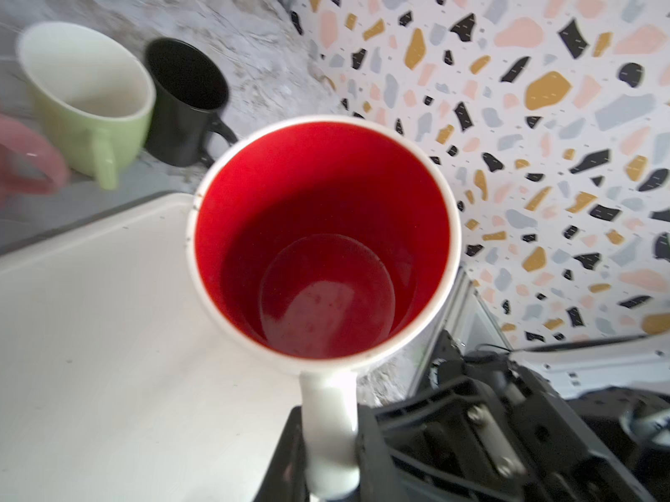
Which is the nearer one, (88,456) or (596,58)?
(88,456)

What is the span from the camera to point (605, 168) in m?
0.530

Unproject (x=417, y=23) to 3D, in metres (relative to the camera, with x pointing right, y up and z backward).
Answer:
(0.162, 0.417, -0.573)

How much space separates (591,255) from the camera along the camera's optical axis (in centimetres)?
60.0

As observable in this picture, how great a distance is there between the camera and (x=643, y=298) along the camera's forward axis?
58.6 cm

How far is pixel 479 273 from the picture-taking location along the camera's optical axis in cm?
74.1

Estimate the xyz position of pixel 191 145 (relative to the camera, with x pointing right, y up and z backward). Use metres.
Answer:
(-0.169, 0.114, -0.336)

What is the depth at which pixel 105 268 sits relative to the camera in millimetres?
274

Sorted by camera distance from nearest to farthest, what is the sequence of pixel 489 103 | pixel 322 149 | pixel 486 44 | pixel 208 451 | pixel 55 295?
pixel 322 149, pixel 55 295, pixel 208 451, pixel 486 44, pixel 489 103

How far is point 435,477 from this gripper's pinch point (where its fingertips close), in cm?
4.2

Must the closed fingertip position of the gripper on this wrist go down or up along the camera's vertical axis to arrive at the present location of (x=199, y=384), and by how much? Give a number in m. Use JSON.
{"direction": "down", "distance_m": 0.076}

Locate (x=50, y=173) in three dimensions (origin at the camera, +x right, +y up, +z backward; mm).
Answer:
(-198, 50, -199)

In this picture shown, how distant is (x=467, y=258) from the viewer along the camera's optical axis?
2.421ft

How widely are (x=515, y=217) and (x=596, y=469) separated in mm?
636

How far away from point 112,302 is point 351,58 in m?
0.650

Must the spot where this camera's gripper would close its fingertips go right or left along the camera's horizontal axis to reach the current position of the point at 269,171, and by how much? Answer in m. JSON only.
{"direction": "left", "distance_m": 0.021}

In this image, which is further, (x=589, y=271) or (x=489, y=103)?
(x=589, y=271)

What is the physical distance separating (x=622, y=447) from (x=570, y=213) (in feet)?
1.797

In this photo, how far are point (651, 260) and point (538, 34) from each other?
0.457m

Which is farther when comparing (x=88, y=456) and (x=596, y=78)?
(x=596, y=78)

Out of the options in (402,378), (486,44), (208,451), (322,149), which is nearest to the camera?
(322,149)

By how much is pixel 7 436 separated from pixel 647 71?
869mm

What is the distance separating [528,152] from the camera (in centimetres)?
57.7

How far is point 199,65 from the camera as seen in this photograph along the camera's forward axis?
1.062 feet

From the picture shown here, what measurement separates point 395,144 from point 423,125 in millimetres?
634

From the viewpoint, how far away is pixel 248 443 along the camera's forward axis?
298 millimetres

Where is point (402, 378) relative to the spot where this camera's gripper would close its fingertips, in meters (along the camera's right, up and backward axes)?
(0.116, -0.151, -0.384)
